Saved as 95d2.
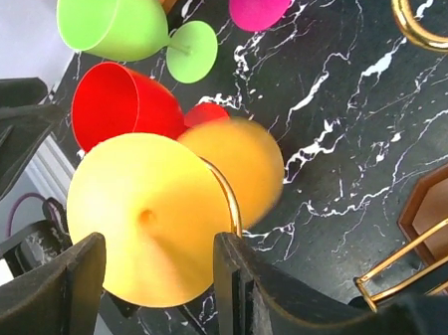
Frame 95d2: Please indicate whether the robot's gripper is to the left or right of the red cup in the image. Right.
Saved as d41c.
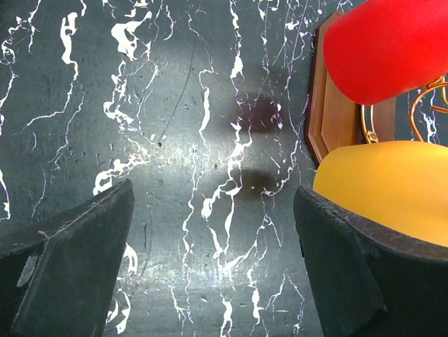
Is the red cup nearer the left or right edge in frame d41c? Right.
